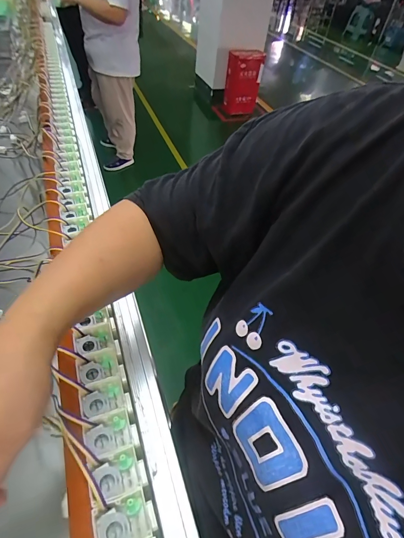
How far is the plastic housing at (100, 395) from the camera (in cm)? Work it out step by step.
Opposite edges: (81, 406), (122, 388)
Real size ≈ 4.7 cm
Size in pixels = √((122 - 81)² + (406 - 388)²) = 45 px
Focal length ≈ 320 px
Distance from the camera = focal length × real size / size in pixels = 320 × 4.7 / 45 = 33.4 cm
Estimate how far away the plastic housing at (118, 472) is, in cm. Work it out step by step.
Opposite edges: (90, 486), (136, 457)
Real size ≈ 5.0 cm
Size in pixels = √((136 - 90)² + (486 - 457)²) = 54 px
Distance from the camera = focal length × real size / size in pixels = 320 × 5.0 / 54 = 29.6 cm
